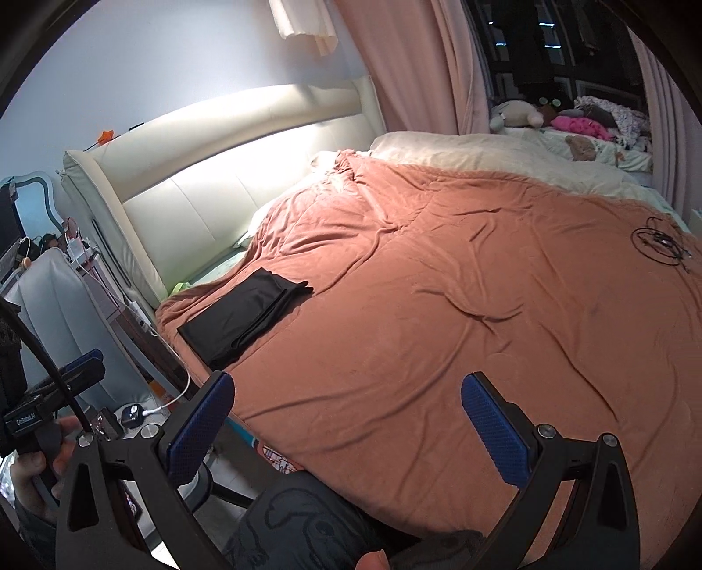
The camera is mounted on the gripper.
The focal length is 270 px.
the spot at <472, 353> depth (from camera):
0.346 m
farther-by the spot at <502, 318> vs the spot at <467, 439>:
0.121 m
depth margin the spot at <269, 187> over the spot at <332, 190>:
0.228 m
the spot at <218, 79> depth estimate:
1.039 m
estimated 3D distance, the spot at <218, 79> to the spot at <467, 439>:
1.791 m
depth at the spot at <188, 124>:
0.998 m
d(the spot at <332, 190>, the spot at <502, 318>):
0.924 m
